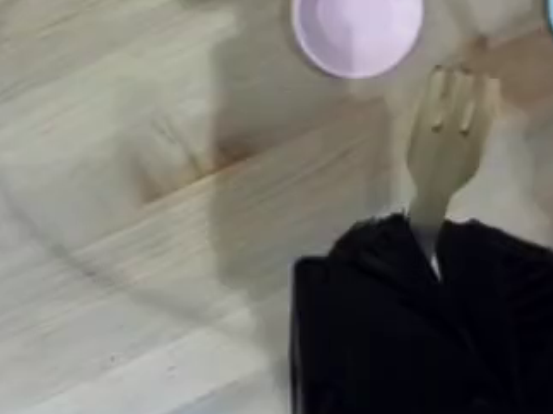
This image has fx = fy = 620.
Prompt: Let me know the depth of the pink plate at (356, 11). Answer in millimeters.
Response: The depth is 373 millimeters.

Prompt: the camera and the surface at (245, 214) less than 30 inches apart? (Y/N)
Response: Y

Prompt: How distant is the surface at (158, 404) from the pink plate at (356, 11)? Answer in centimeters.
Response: 28.7 centimeters

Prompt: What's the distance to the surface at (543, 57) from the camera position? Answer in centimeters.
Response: About 40.0 centimeters from the camera.

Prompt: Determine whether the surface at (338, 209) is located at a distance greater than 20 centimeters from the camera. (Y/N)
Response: Y

